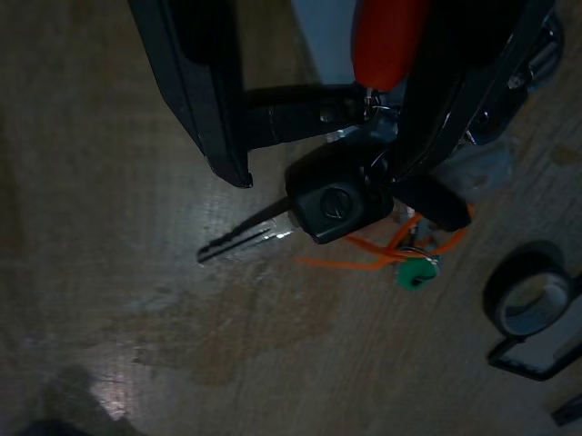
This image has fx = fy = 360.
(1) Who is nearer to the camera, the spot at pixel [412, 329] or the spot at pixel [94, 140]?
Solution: the spot at pixel [94, 140]
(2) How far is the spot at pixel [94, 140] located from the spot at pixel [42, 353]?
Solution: about 0.106 meters
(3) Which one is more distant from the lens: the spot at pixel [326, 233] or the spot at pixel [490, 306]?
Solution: the spot at pixel [490, 306]
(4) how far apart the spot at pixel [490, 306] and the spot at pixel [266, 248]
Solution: about 0.121 meters
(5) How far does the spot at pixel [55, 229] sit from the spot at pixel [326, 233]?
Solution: about 0.097 meters
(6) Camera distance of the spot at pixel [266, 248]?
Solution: about 0.149 meters
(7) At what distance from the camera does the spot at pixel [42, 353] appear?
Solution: about 0.158 meters
